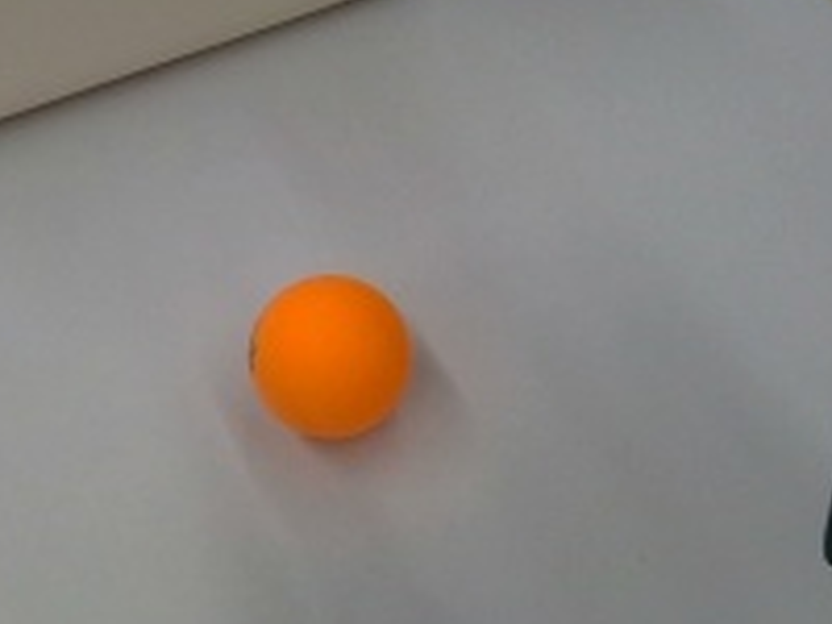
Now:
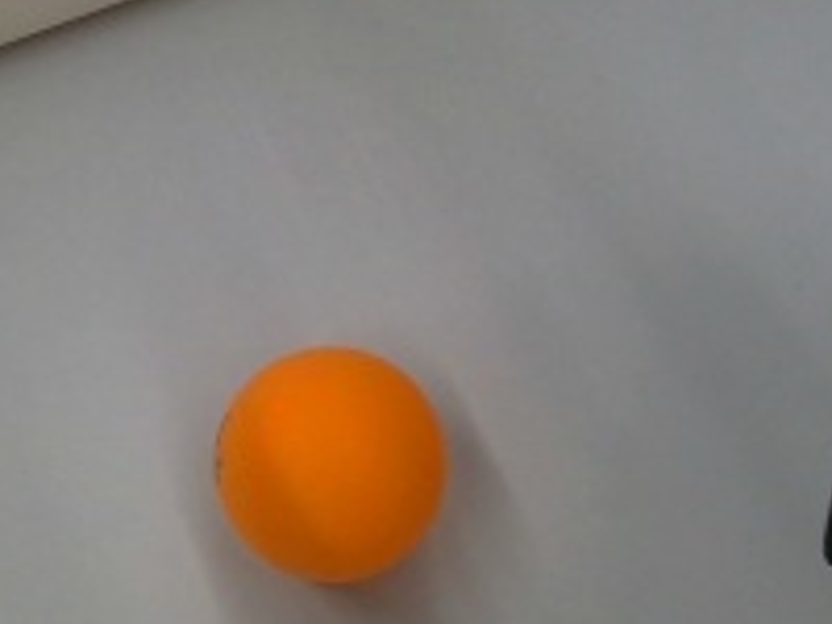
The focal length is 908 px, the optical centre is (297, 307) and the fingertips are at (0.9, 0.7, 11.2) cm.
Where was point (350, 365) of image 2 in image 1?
[341, 285]
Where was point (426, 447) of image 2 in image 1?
[397, 339]
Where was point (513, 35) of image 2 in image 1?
[452, 87]
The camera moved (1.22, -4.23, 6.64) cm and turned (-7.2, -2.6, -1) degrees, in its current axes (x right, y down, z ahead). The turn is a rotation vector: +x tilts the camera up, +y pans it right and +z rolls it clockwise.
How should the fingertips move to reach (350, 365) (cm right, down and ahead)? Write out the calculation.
Match in image 1: (341, 285)
Lens distortion: small
Corrected for the turn = (341, 285) rotated by (7.2, 2.6, 1) degrees = (385, 171)
Parallax in y = 171 − 365 = -194 px
Pixels from centre = 171 − 307 = -136 px
Depth = (focal length × move down − pixels from centre × move ahead) / parallax = (908 × (-4.23) − (-136) × 6.64) / (-194) = (-3840.84 − (-903.04)) / (-194) = -2937.8 / (-194) = 15.1 cm
Right of the camera = (x − centre x) × depth / focal length = (350 − 297) × 15.1 / 908 = 0.9 cm
Down from the camera = (y − centre y) × depth / focal length = (365 − 307) × 15.1 / 908 = 1.0 cm
From the fingertips = (right, down, depth) − fingertips = (0.9, 1.0, 15.1) − (0.9, 0.7, 11.2) = (0.0, 0.3, 3.9) cm
Is that point where the fingertips would close? no
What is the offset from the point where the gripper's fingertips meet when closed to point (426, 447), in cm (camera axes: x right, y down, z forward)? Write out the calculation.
Match in image 1: (397, 339)
Lens distortion: small
Corrected for the turn = (397, 339) rotated by (7.2, 2.6, 1) degrees = (440, 227)
Parallax in y = 227 − 447 = -220 px
Pixels from centre = 227 − 307 = -80 px
Depth = (focal length × move down − pixels from centre × move ahead) / parallax = (908 × (-4.23) − (-80) × 6.64) / (-220) = (-3840.84 − (-531.2)) / (-220) = -3309.64 / (-220) = 15.0 cm
Right of the camera = (x − centre x) × depth / focal length = (426 − 297) × 15.0 / 908 = 2.1 cm
Down from the camera = (y − centre y) × depth / focal length = (447 − 307) × 15.0 / 908 = 2.3 cm
From the fingertips = (right, down, depth) − fingertips = (2.1, 2.3, 15.0) − (0.9, 0.7, 11.2) = (1.2, 1.6, 3.8) cm
Is that point where the fingertips would close? no
